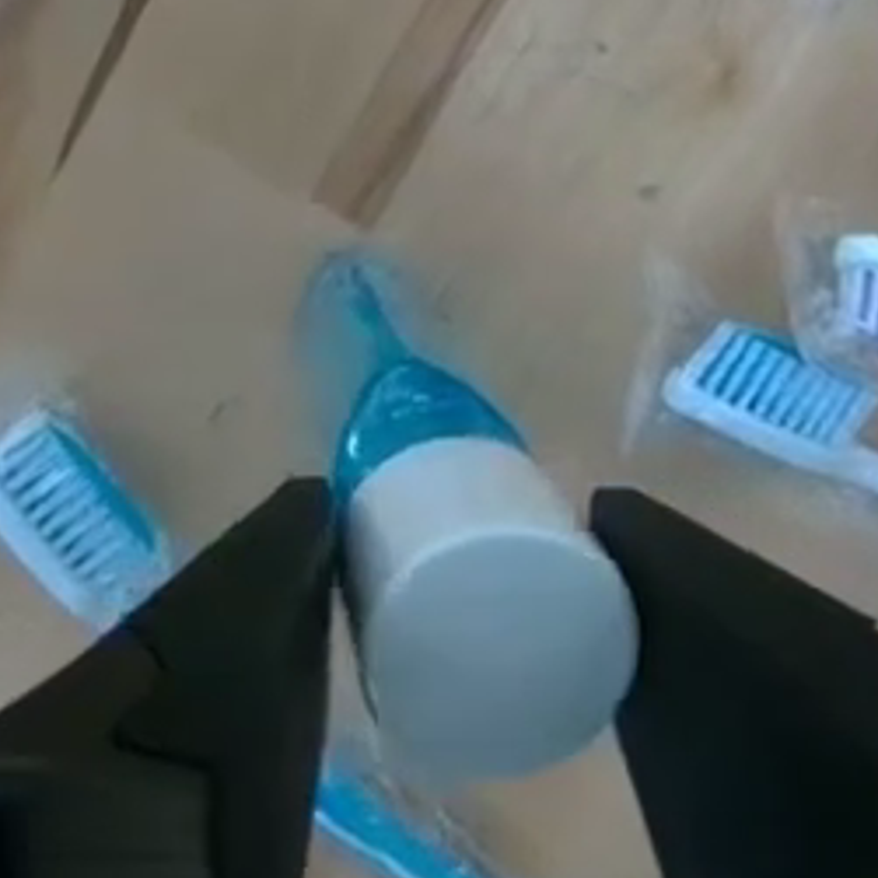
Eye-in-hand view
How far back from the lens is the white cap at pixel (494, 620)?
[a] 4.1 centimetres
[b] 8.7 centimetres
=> [b] 8.7 centimetres
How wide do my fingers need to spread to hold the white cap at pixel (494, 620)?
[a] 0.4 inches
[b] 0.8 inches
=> [b] 0.8 inches
